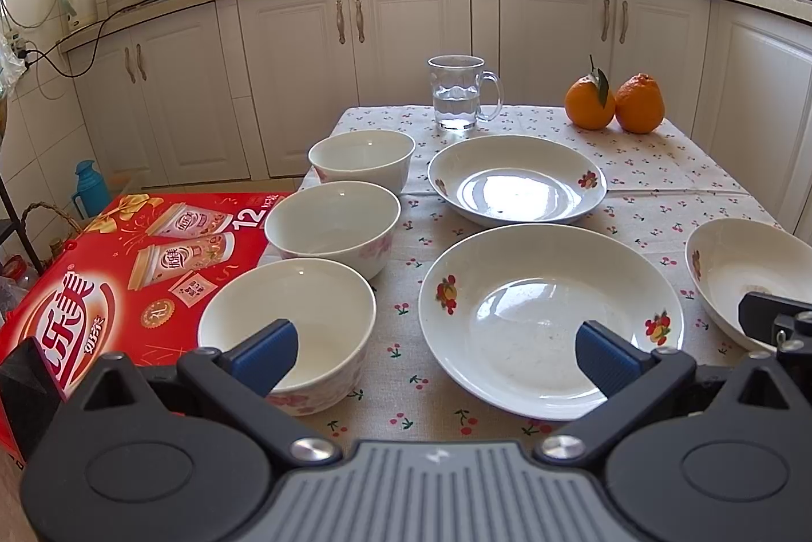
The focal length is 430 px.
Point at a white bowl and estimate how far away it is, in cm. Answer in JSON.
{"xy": [348, 149], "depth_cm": 45.7}
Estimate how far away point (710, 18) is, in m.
1.113
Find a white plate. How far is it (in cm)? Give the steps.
Position in the image: (498, 180)
Edges: (431, 184), (603, 174)
Size in the image = sqrt((603 - 431)^2 + (184 - 174)^2) = 172 px
True size: about 17.8 cm
Depth = focal length * true size / size in the image = 430 * 17.8 / 172 = 44.5 cm
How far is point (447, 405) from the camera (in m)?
0.238
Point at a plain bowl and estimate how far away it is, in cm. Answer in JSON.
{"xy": [342, 222], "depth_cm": 36.6}
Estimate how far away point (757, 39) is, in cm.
89.6
